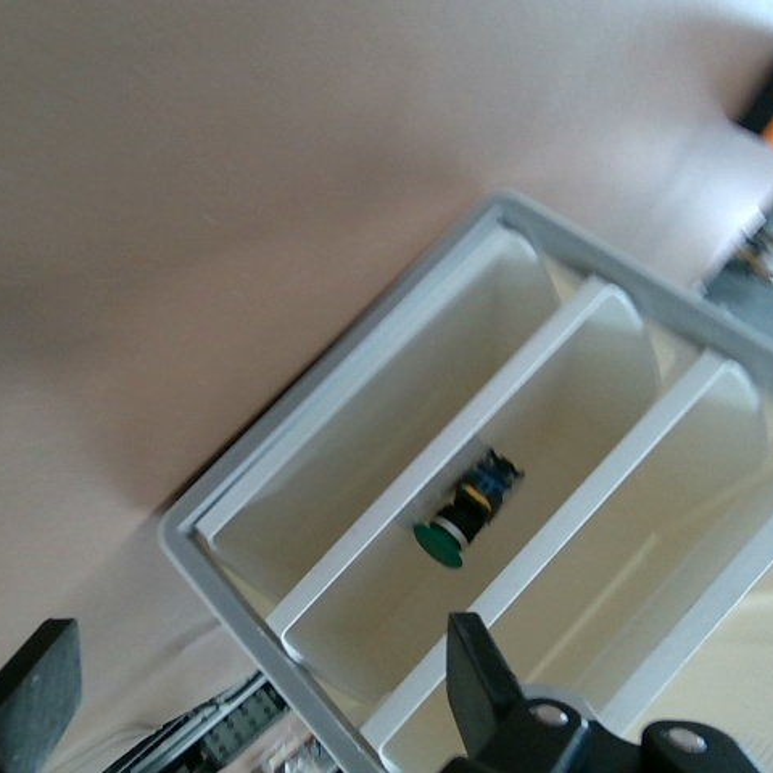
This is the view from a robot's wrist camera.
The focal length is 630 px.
**To get my fingers lined up with the green button located at (462, 519), which way and how far do I move sideways? Give it in cm.**
Right by 10.9 cm.

**how far till the fingertips are even with the green button located at (462, 519)
Give it in cm.**
Approximately 22.7 cm.

